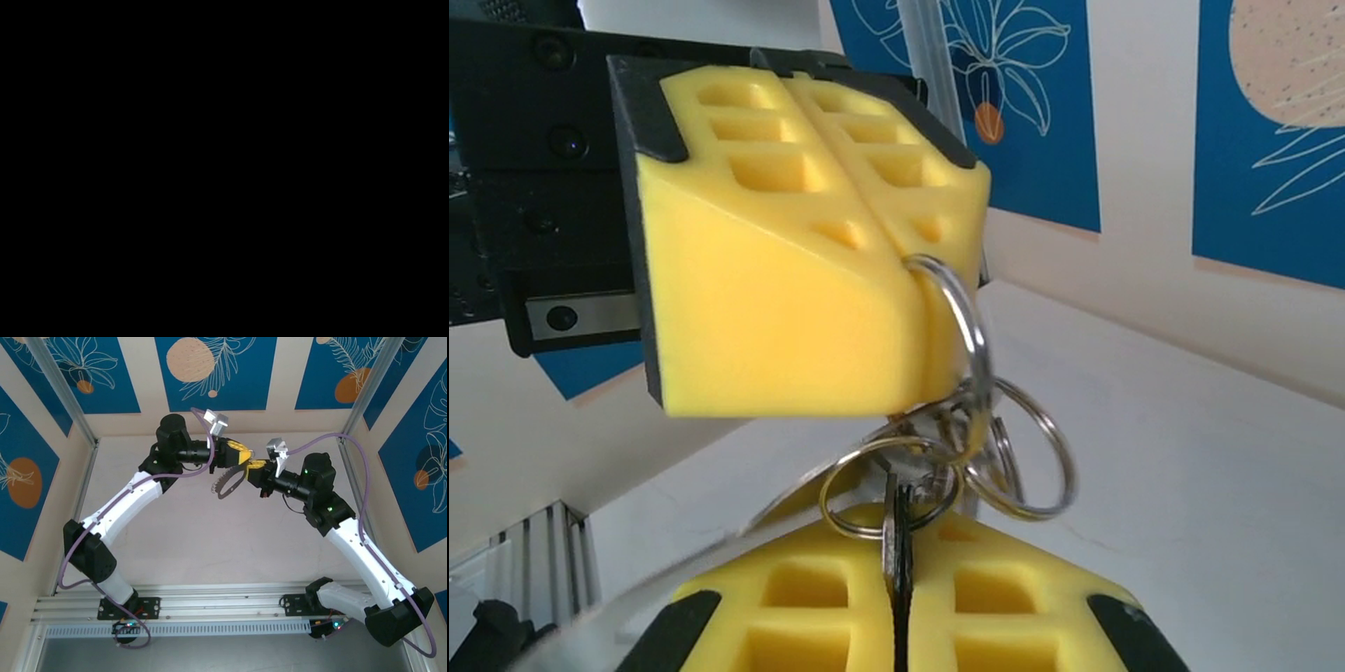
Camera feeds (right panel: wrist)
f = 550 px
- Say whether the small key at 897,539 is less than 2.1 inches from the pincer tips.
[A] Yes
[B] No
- A
